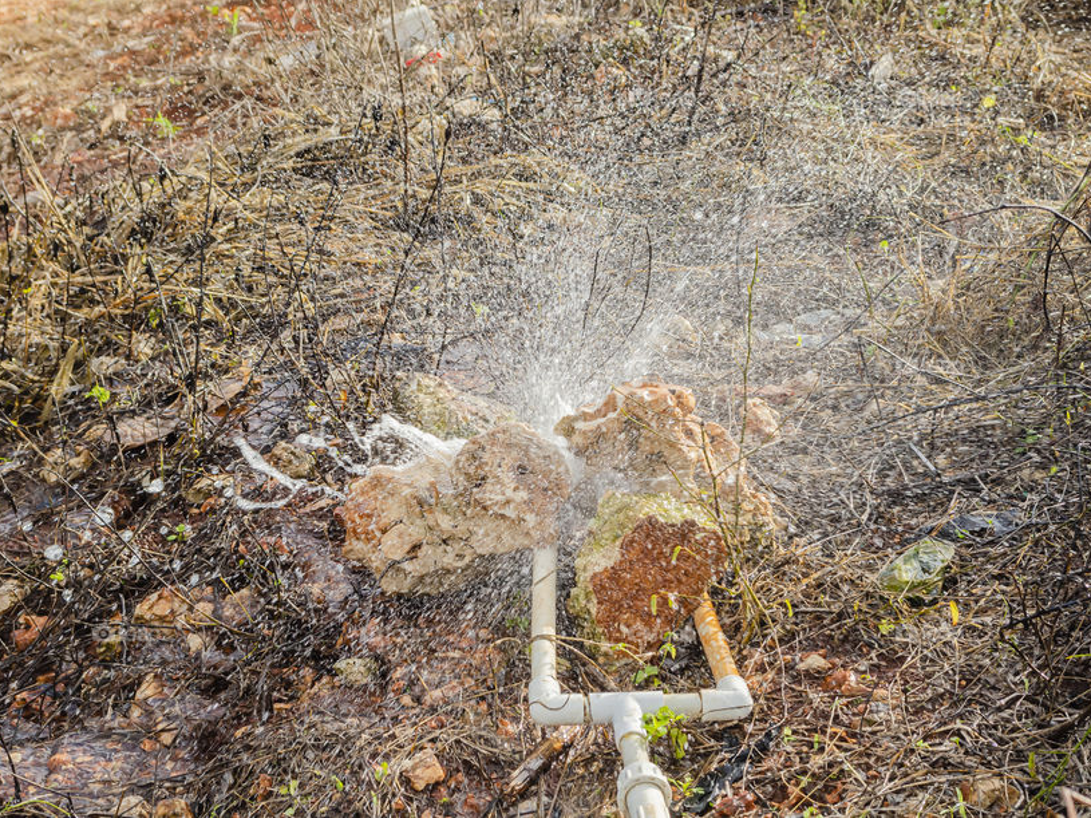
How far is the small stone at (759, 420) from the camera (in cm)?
251.6
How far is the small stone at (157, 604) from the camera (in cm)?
226.6
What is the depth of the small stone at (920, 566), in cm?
213.1
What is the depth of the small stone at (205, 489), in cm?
258.0
